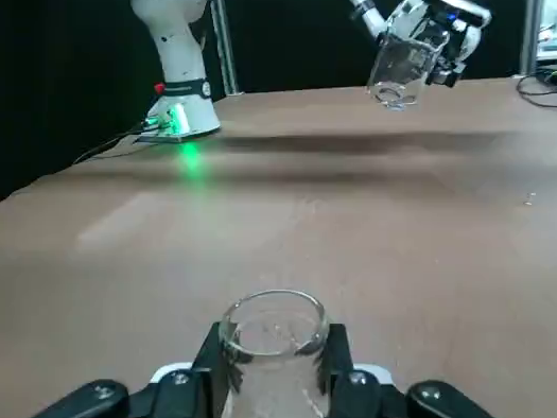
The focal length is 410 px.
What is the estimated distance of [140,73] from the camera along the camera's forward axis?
123.9 cm

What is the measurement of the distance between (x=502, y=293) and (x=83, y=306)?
0.448 m

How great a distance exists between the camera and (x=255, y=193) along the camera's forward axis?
2.354 feet

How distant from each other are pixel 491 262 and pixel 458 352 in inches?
5.93

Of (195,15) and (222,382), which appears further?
(195,15)

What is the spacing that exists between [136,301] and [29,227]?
35.3cm

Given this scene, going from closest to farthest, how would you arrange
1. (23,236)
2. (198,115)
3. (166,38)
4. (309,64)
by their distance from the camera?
(23,236) < (166,38) < (198,115) < (309,64)

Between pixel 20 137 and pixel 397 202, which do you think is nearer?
pixel 397 202

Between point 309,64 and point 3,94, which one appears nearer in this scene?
point 3,94

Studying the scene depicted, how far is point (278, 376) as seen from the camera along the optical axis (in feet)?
0.449

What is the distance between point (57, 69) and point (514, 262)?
40.46 inches

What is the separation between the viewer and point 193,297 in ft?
1.512

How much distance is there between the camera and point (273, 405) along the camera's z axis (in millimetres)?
142

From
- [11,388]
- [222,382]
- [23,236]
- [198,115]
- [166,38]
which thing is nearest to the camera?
[222,382]

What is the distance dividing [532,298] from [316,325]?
33.1 centimetres

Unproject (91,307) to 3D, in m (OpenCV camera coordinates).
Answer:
(-0.206, 0.109, 0.470)

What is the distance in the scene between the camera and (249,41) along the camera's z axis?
5.614 feet

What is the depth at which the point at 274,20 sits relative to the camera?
1.642m

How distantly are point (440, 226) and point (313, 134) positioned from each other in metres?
0.559

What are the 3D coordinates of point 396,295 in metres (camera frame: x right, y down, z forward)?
(0.121, 0.089, 0.417)

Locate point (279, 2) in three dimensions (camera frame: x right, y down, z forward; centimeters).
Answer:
(0.5, -82.0, 160.6)

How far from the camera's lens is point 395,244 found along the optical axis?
50.5 centimetres

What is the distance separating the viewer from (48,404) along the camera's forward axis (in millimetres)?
351
